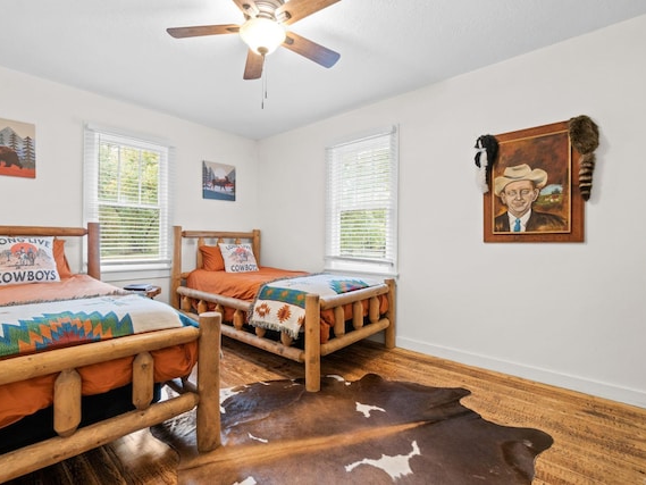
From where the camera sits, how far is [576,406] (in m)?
2.04

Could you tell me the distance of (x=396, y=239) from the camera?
121 inches

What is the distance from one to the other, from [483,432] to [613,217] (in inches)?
61.7

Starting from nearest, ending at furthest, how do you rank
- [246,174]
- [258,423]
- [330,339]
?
[258,423]
[330,339]
[246,174]

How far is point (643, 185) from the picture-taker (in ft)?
6.68

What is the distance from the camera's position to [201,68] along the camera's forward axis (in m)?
2.58

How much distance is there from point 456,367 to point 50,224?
362 cm

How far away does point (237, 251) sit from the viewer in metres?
3.71

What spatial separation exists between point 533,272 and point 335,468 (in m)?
1.91

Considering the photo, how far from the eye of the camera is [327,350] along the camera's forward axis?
2282 millimetres

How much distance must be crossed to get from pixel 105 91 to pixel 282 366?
2919 mm

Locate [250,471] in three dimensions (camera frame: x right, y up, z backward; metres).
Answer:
(-0.31, -0.98, -1.41)

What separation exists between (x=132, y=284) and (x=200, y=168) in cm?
149

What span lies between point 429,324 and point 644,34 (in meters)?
2.38

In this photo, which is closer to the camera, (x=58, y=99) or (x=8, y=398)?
(x=8, y=398)

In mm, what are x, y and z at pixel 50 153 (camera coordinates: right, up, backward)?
(-2358, 765, -2791)

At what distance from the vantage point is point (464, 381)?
239 centimetres

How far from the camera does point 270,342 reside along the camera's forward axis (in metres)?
2.45

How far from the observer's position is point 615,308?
83.4 inches

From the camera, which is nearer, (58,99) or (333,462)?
(333,462)

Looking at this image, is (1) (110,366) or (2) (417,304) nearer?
(1) (110,366)

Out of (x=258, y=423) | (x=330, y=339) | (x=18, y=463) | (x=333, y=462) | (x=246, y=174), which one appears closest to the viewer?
(x=18, y=463)

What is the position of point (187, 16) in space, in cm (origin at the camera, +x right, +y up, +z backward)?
(-82, 137, -198)
